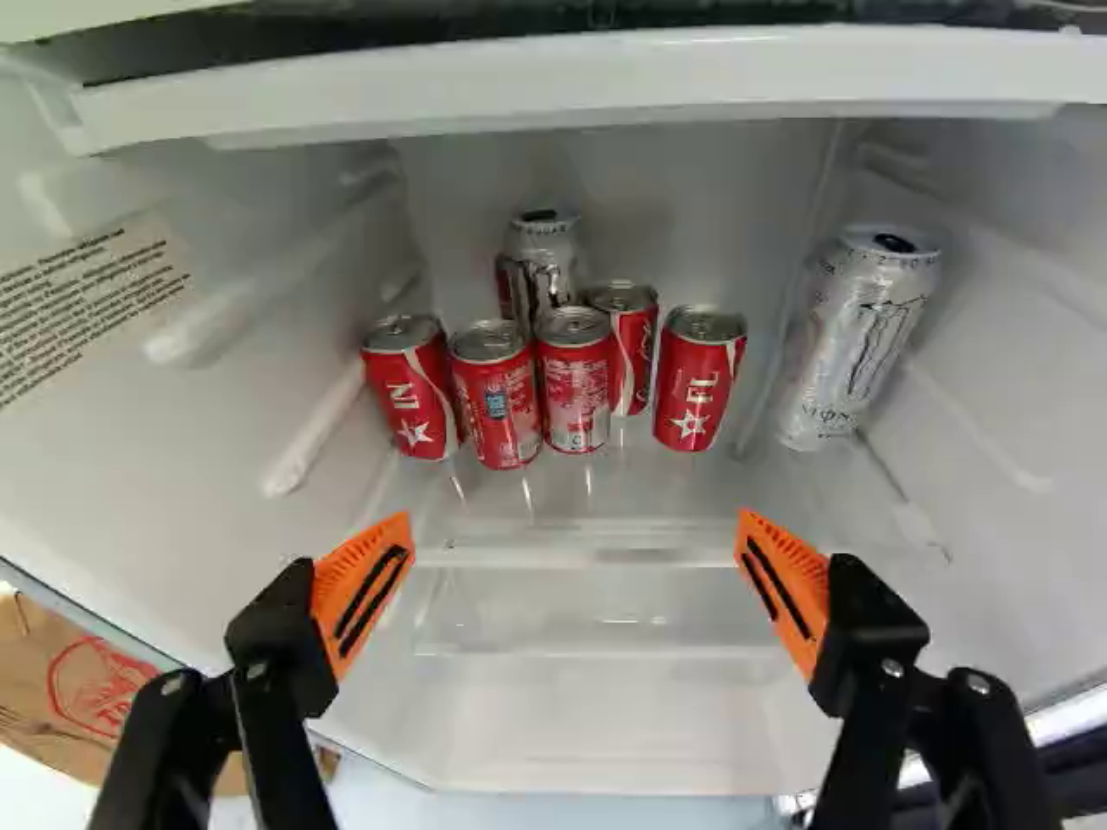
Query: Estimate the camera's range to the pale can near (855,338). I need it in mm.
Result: Around 255 millimetres.
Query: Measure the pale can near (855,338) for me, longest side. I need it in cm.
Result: Around 15.1 centimetres.
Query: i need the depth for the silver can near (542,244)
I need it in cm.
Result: Around 28.6 centimetres.
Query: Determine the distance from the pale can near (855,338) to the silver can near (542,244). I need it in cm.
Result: Around 21.2 centimetres.
